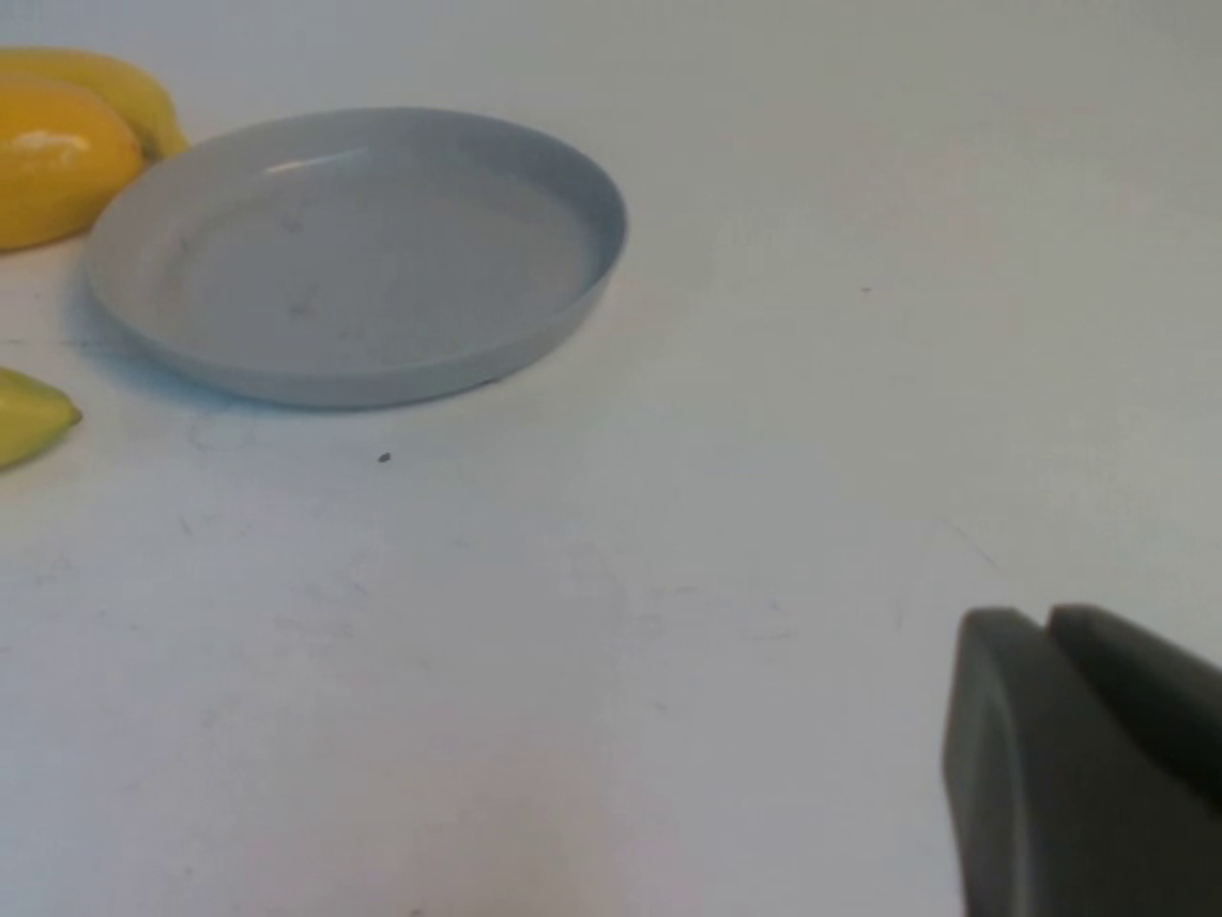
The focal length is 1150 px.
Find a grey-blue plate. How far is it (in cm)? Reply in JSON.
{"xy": [365, 251], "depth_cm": 44.7}
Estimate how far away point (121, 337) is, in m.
0.406
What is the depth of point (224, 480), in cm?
35.2
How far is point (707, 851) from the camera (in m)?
0.261
